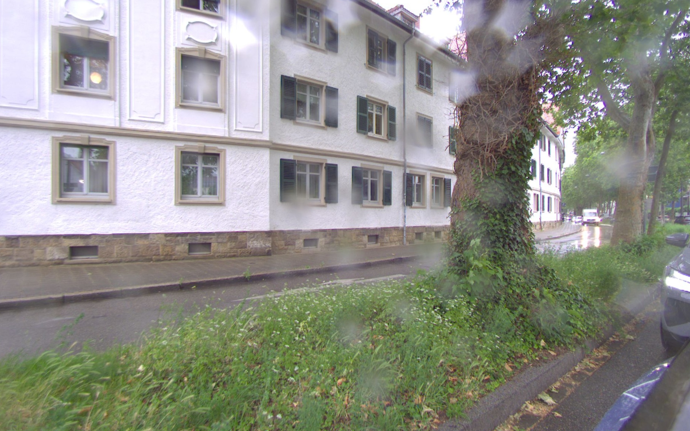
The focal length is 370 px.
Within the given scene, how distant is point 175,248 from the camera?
37.5ft

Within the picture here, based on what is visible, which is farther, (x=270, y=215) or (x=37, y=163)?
(x=270, y=215)

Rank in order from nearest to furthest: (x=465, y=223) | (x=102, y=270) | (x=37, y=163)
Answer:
(x=465, y=223) < (x=102, y=270) < (x=37, y=163)

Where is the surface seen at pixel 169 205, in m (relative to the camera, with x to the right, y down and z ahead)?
(-5.48, -0.30, 11.46)

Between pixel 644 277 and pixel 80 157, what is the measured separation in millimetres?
14295

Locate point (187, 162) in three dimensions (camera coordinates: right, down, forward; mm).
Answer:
(-5233, -1708, 12177)

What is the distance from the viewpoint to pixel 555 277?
22.2 ft

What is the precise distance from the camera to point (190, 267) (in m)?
10.1

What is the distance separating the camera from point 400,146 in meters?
17.6

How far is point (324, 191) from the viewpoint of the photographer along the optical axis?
47.5 ft

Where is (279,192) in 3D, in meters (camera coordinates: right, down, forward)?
(-2.37, -0.80, 13.32)

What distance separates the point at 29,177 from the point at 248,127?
621 cm

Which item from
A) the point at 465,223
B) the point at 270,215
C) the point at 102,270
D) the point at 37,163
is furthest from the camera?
the point at 270,215

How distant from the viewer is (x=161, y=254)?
444 inches

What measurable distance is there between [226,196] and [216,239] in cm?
138

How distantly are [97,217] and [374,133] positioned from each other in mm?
10951

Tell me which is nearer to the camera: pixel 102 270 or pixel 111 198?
pixel 102 270

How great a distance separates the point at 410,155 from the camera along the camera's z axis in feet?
59.6

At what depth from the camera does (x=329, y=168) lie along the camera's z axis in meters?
14.6

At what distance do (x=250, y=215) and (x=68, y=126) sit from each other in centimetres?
565

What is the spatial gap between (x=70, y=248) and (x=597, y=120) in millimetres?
22995

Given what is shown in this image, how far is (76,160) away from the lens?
10.9 m
